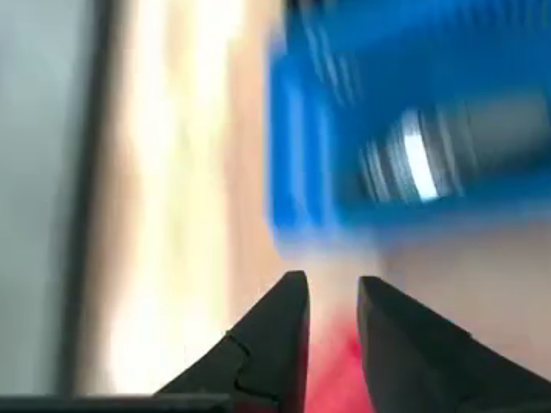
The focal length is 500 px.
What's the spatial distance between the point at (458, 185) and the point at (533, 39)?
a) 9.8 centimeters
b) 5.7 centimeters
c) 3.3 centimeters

a) 9.8 centimeters

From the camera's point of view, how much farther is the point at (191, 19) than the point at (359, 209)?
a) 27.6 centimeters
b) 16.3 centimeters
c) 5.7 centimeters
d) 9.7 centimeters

b) 16.3 centimeters

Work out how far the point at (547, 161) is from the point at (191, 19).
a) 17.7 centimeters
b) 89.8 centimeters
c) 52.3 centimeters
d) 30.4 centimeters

d) 30.4 centimeters

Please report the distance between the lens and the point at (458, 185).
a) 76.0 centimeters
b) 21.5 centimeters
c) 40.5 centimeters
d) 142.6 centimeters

b) 21.5 centimeters

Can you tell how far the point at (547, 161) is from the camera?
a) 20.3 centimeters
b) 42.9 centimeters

a) 20.3 centimeters

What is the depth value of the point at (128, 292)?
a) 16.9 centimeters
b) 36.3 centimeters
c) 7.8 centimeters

b) 36.3 centimeters

